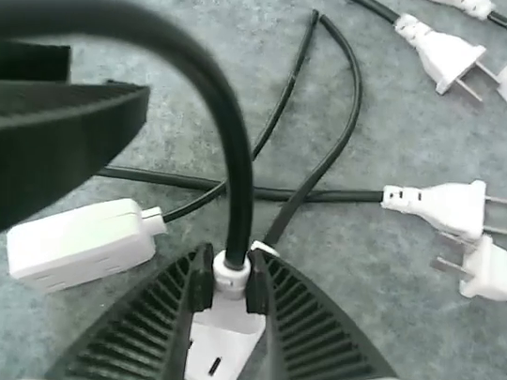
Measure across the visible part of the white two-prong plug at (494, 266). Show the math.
Real size ≈ 2.0 cm
Edge pixels: (490, 298), (498, 246)
Size in pixels = √((498 − 490)² + (298 − 246)²) = 53 px
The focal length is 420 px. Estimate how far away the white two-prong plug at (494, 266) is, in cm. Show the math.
Distance = focal length × real size / size in pixels = 420 × 2.0 / 53 = 15.8 cm
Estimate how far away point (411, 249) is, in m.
0.176
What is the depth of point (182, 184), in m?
0.188
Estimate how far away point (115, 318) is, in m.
0.092
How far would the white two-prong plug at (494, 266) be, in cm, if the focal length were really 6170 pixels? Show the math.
Distance = focal length × real size / size in pixels = 6170 × 2.0 / 53 = 232.8 cm
